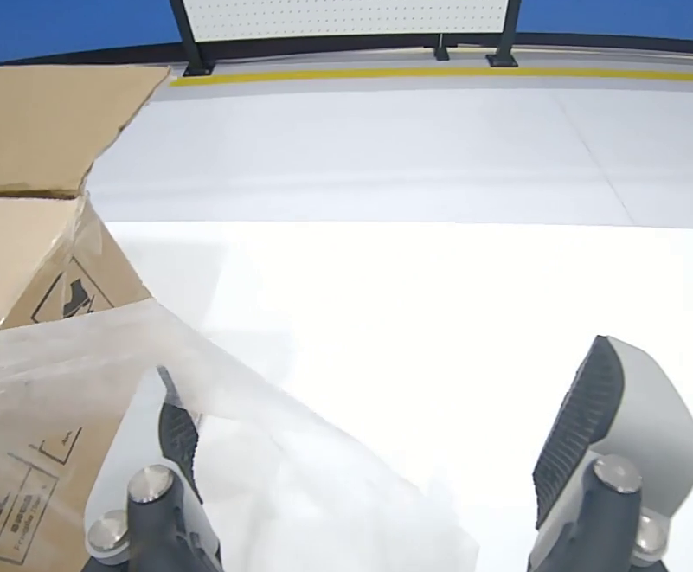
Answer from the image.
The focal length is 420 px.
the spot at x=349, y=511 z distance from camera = 24 cm
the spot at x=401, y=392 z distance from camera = 29 cm
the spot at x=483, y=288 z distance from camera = 34 cm
